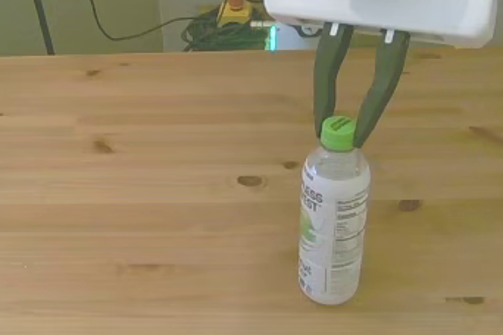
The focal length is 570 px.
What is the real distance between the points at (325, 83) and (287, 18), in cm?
8.2
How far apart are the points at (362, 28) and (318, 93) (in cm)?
7.3
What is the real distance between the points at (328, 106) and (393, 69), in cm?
6.3
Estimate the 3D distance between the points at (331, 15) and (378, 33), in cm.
4.4
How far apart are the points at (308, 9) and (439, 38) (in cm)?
11.4
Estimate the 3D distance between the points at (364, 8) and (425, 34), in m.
0.056
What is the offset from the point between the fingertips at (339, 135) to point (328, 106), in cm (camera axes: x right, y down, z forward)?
-0.8, -2.5, 0.6
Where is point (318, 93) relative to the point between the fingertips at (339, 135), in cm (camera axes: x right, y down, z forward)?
-1.7, -3.7, 0.6
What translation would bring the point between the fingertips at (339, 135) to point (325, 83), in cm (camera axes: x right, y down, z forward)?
-1.1, -4.6, 0.5
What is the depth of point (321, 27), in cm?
51.4
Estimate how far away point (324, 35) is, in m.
0.510
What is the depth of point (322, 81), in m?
0.502
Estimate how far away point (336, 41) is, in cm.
50.3
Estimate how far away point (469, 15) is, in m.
0.440
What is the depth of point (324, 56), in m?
0.506
